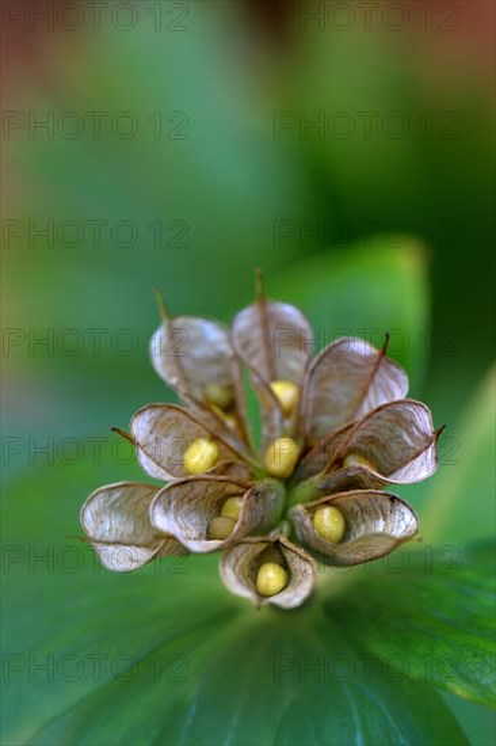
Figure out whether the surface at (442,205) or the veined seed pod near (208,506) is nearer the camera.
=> veined seed pod near (208,506)
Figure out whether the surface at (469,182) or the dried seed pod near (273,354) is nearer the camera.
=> dried seed pod near (273,354)
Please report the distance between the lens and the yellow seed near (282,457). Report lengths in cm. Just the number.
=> 10.7
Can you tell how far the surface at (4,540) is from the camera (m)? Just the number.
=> 0.118
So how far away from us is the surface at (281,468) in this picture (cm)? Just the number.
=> 10.7
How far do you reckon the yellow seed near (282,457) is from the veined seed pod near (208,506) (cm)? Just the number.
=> 0.8
